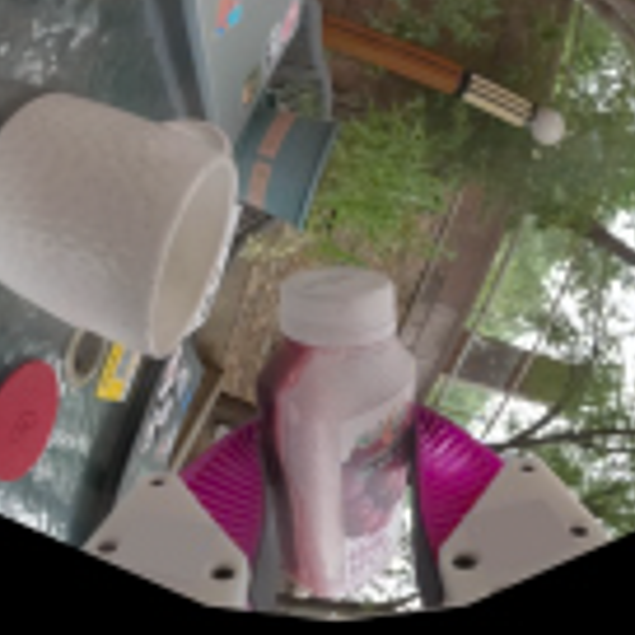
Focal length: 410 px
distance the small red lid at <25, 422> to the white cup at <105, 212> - 0.179 meters
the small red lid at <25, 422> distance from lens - 0.200 meters
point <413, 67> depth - 1.968 meters
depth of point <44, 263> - 0.119 meters
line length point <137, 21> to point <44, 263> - 0.149 meters
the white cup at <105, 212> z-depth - 0.114 meters
